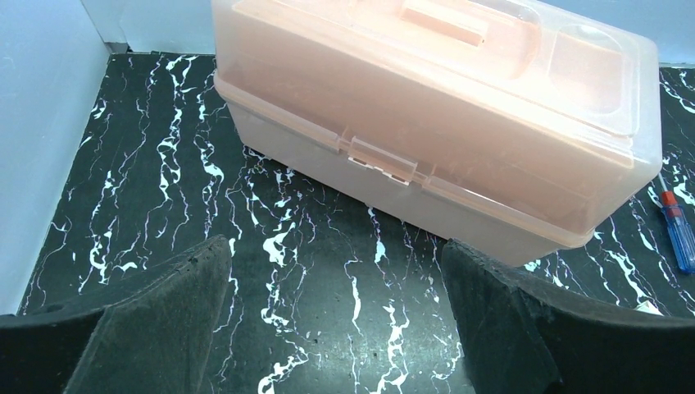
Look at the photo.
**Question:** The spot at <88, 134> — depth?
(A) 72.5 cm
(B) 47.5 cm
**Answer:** B

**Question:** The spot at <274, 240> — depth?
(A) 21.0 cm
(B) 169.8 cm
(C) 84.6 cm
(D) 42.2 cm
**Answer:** D

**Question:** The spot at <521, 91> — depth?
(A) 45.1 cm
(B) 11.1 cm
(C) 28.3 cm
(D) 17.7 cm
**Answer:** C

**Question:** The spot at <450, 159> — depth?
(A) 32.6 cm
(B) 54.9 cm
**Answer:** A

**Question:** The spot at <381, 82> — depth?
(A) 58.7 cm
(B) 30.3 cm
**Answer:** B

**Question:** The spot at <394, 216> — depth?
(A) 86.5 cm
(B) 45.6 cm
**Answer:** B

